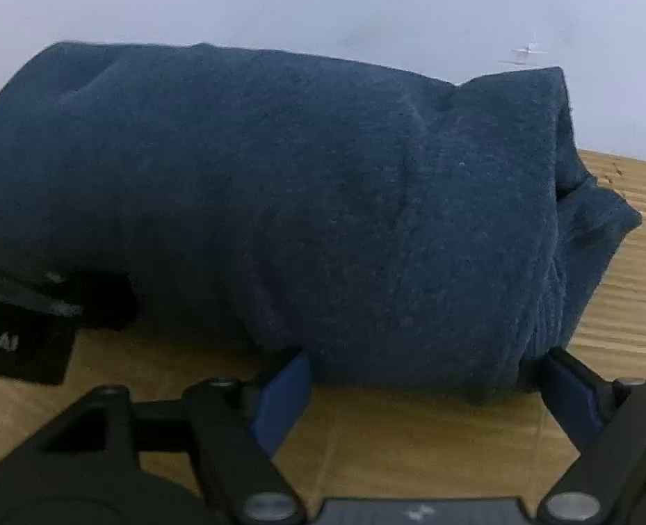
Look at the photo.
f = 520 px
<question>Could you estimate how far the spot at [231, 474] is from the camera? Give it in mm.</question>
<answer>71</answer>
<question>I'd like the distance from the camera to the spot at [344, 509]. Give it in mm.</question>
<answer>61</answer>
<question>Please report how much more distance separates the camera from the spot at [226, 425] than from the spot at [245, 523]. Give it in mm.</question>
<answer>27</answer>
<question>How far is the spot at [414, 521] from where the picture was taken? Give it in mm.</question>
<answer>58</answer>
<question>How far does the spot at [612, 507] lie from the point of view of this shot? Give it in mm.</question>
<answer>54</answer>
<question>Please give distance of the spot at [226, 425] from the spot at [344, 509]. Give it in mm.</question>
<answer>32</answer>
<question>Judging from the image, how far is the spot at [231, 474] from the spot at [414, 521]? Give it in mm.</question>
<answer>28</answer>
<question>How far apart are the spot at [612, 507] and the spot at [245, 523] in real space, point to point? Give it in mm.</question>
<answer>48</answer>
